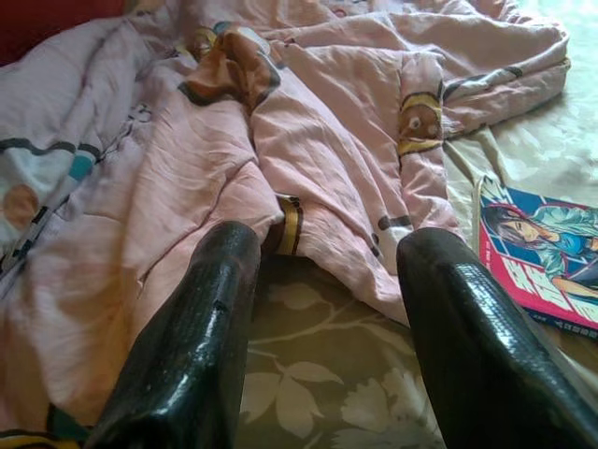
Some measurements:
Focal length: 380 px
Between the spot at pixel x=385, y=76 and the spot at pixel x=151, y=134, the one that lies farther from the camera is the spot at pixel x=385, y=76.
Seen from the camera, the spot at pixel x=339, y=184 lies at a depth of 31.1 cm.
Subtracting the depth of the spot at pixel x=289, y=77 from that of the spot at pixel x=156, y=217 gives -12.9 cm.
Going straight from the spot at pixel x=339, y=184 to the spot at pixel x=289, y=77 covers 14.8 cm.
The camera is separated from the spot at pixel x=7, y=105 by 31.9 cm.
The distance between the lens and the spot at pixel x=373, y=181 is 33.8 cm.
